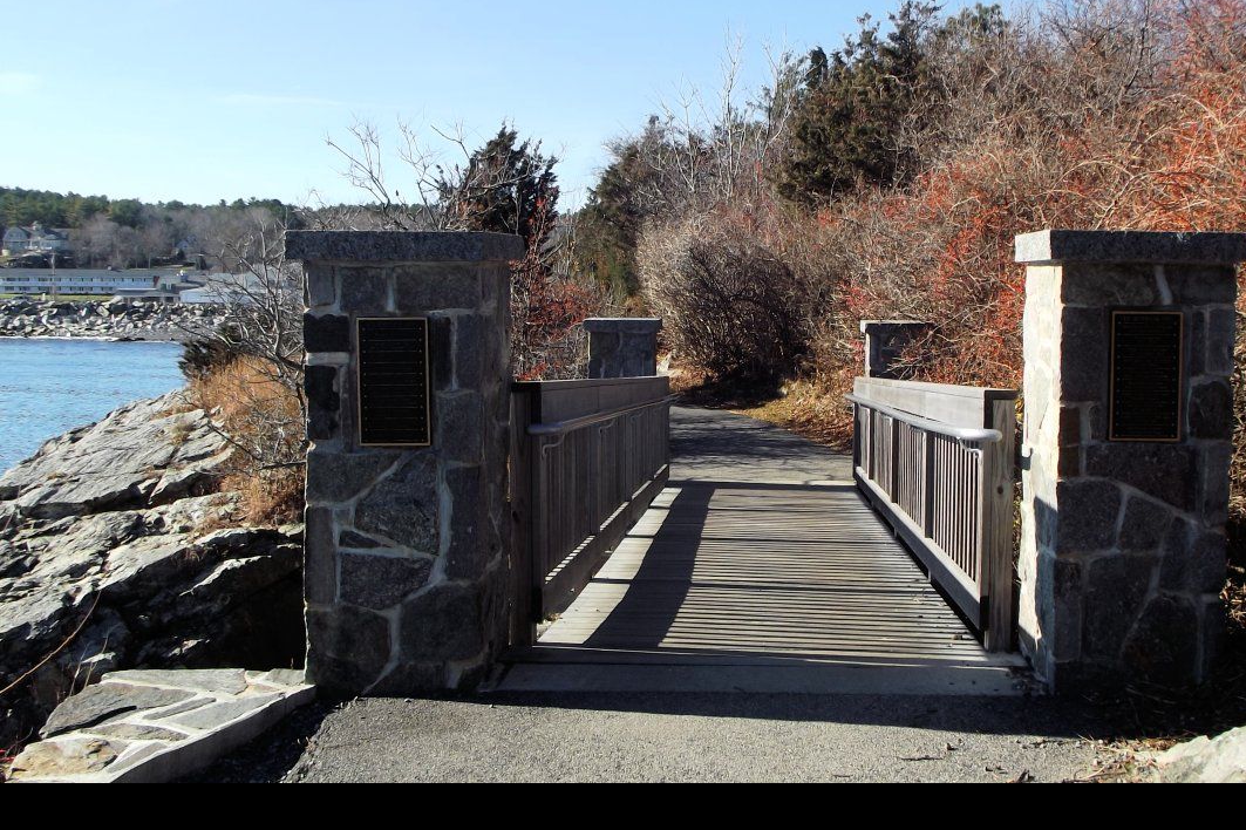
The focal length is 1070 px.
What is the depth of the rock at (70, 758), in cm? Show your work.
Endpoints: (13, 759), (118, 754)
Actual size ~ 33.7 cm
Size in the image = sqrt((118 - 13)**2 + (759 - 754)**2) = 105 px
Distance from the camera = focal length * actual size / size in the image = 1070 * 33.7 / 105 = 343.4 cm
